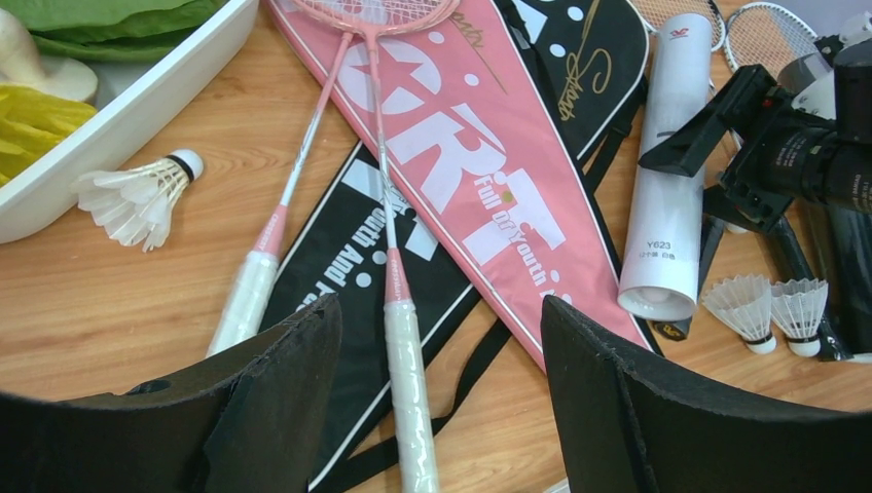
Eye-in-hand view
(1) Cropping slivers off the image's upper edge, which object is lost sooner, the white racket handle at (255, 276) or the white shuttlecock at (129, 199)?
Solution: the white shuttlecock
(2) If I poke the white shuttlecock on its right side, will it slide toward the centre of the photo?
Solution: no
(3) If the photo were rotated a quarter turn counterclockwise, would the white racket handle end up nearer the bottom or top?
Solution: bottom
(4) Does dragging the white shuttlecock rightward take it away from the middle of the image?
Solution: no
